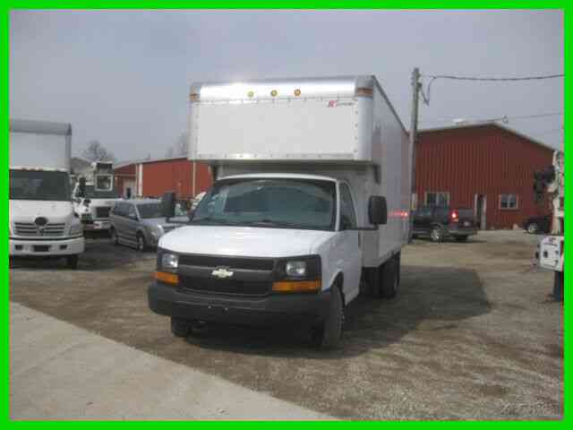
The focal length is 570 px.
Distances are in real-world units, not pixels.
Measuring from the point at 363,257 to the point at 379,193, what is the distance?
1.10 meters

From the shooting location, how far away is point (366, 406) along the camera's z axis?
4.73m

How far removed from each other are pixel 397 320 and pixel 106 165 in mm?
18721

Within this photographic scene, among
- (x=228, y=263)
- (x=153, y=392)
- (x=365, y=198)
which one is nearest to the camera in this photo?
(x=153, y=392)

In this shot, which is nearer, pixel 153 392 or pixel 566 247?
pixel 153 392

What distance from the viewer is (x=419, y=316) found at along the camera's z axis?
28.6 feet

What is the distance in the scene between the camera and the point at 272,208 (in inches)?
268

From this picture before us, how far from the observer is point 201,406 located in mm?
4637

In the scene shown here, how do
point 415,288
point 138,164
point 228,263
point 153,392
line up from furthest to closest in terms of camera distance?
point 138,164 > point 415,288 > point 228,263 > point 153,392

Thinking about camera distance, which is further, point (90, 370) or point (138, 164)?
point (138, 164)

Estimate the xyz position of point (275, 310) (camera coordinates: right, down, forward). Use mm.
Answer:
(-112, 954, 5695)

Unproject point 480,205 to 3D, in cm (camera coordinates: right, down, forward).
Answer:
(1212, -59, 3559)

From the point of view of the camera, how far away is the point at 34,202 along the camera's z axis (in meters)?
12.8

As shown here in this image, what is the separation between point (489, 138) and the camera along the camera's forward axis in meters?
35.8

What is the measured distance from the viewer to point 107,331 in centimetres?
716

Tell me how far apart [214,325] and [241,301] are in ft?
6.00

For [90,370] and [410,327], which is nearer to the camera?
[90,370]

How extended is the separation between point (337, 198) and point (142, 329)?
299 cm

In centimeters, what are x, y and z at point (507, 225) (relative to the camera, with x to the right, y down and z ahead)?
(1396, 65, 3600)

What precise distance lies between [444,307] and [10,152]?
10.2m

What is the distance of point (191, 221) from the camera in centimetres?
698

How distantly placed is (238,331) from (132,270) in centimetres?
654

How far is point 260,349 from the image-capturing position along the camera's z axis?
20.9ft
